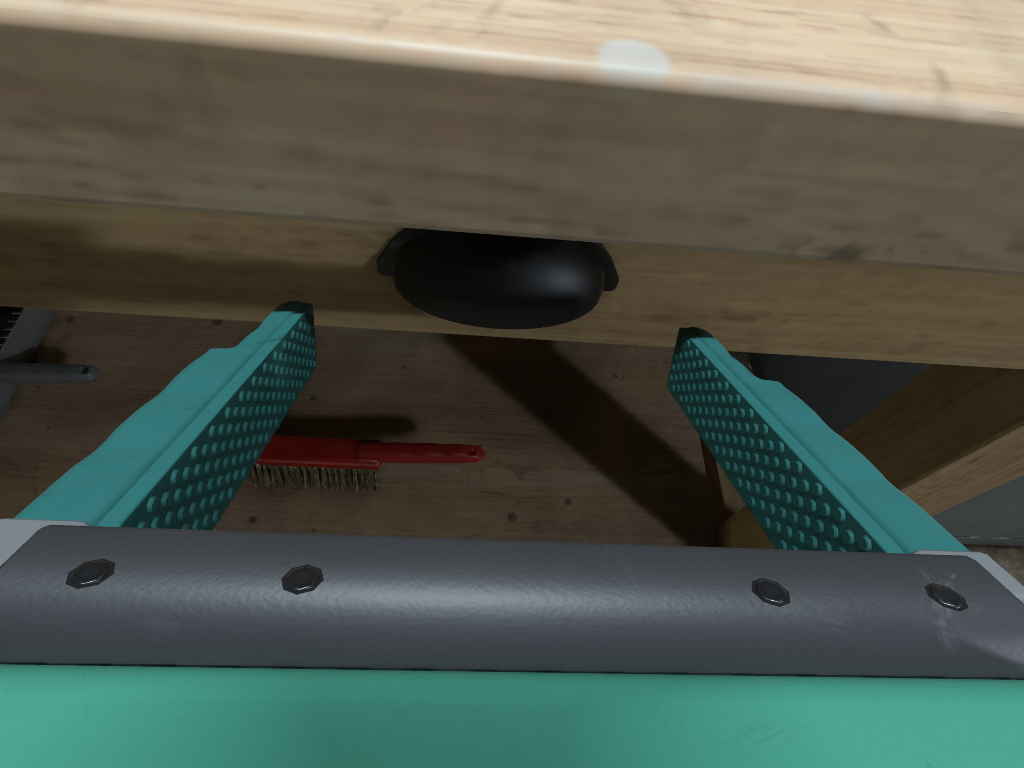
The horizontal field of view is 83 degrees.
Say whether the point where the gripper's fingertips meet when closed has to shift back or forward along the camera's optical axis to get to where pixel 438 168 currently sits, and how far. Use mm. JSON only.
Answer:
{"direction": "back", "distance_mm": 70}

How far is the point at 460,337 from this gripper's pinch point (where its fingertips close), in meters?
0.652

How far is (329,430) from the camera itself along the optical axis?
756 mm

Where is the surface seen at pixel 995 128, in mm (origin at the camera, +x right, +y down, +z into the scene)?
(107, -57, 128)

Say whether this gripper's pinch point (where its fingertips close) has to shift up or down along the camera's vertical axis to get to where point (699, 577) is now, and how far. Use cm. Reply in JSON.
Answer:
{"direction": "down", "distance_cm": 3.9}

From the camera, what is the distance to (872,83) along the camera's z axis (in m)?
0.125

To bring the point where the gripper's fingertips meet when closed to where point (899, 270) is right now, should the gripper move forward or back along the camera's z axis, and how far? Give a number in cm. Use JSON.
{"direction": "forward", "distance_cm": 4.2}

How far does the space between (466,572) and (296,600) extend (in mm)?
20

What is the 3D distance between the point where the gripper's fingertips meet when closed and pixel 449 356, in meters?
0.633

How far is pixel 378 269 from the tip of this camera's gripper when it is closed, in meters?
0.073

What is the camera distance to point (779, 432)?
0.458ft

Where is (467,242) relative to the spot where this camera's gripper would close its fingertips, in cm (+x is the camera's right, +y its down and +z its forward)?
(-1.2, -4.1, 1.4)

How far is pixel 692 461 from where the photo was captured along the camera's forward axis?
0.787m

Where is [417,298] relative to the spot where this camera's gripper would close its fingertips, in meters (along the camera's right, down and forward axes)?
(-0.033, -0.021, 0.027)

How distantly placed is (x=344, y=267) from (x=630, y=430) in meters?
0.613

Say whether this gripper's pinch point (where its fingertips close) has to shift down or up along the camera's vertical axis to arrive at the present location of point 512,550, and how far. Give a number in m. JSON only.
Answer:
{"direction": "down", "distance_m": 0.036}

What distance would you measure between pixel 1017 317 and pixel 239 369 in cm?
33.8

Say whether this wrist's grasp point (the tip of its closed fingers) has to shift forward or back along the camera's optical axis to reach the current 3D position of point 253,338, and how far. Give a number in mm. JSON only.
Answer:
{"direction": "back", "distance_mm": 45}

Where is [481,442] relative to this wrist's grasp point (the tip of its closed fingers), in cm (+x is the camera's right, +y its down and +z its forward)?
(-3.5, 9.1, 56.2)

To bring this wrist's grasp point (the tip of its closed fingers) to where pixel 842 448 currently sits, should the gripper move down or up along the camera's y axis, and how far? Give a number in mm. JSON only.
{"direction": "down", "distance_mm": 28}
